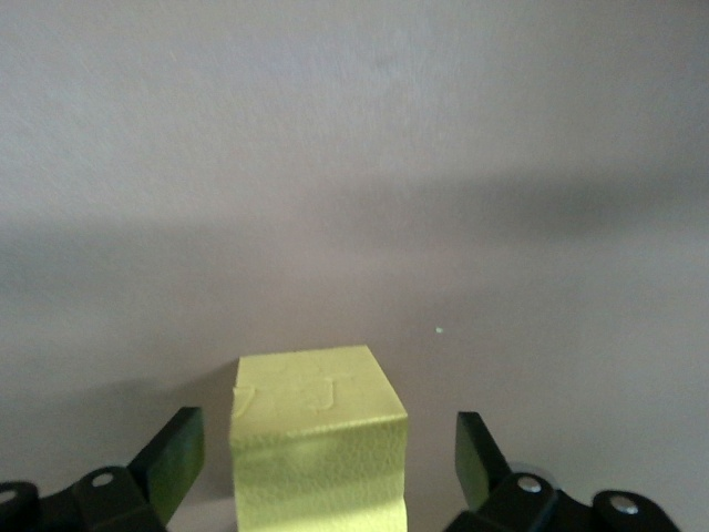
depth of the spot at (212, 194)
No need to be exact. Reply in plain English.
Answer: Approximately 0.18 m.
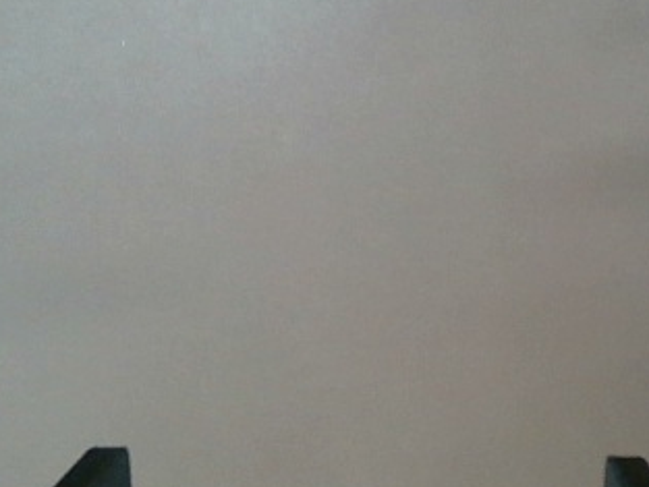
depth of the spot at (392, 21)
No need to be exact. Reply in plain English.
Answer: Approximately 0.56 m.
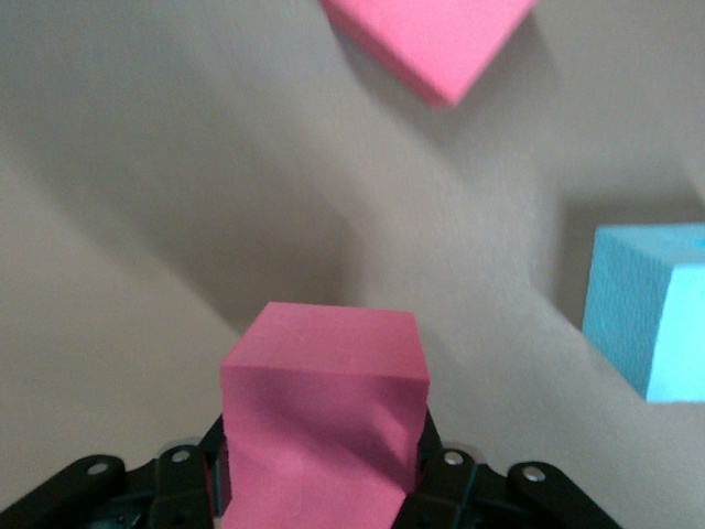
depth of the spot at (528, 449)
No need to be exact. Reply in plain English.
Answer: Approximately 0.25 m.
